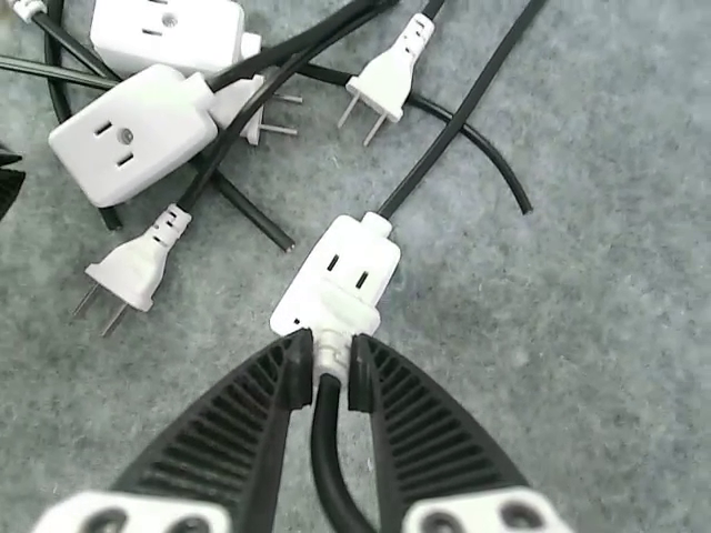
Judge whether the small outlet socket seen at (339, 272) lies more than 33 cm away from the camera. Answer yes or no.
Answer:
No
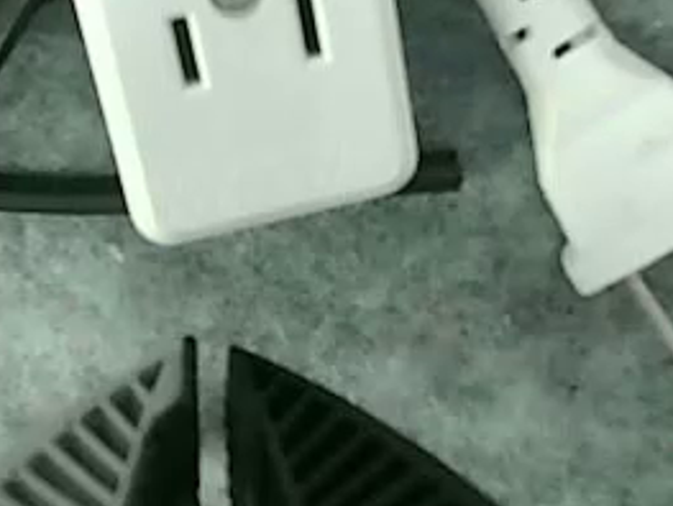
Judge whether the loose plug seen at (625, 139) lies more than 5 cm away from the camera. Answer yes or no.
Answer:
Yes
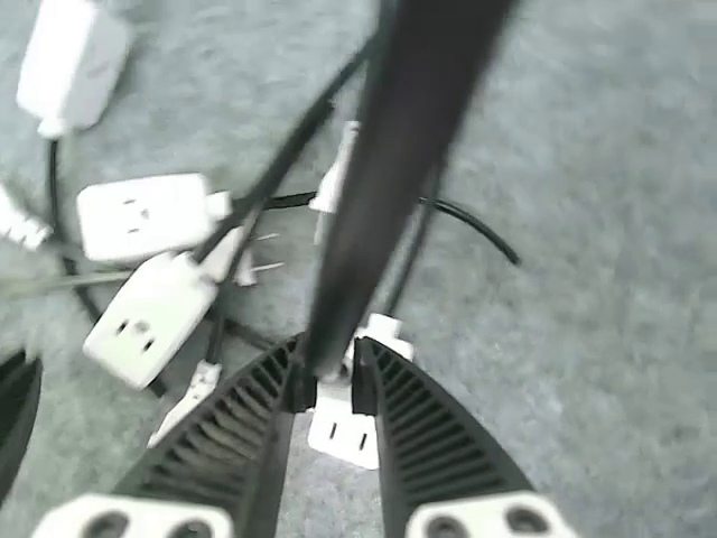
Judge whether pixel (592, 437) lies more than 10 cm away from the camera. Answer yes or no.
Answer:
Yes
